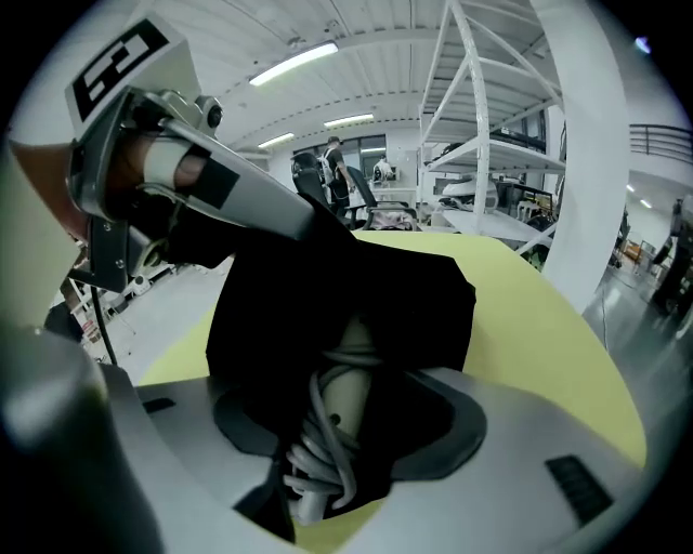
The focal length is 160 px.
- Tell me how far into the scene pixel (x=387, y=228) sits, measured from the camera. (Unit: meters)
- 1.311 m
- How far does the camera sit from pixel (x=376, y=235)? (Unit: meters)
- 0.500 m
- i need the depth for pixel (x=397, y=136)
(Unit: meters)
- 3.790 m
